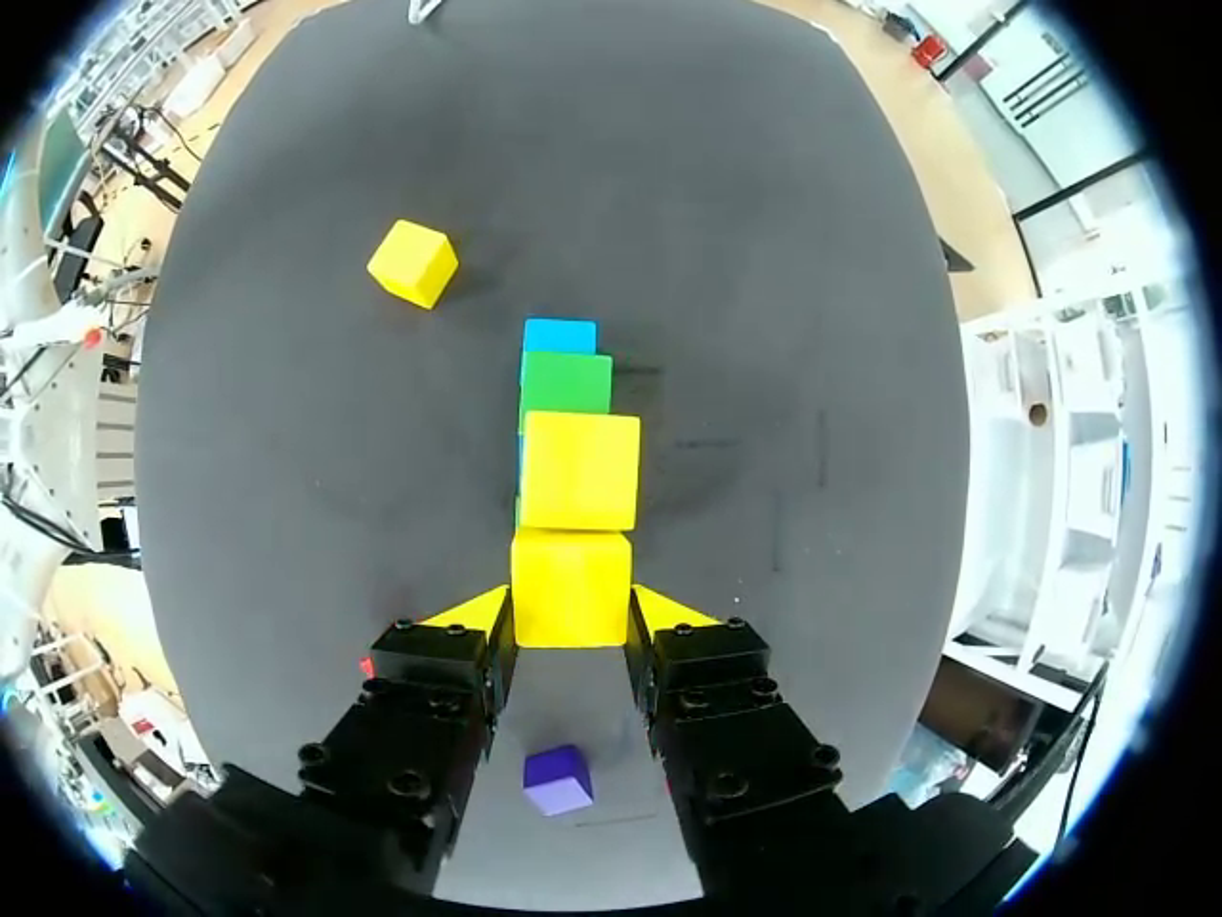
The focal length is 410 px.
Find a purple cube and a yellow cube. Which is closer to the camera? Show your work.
Purple cube: pixel (558, 780), depth ≈ 16.0 cm
Yellow cube: pixel (569, 585), depth ≈ 9.8 cm
Comparison: 9.8 < 16.0
Answer: yellow cube
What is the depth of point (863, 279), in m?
0.206
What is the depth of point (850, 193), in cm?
20.9
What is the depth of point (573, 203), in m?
0.193
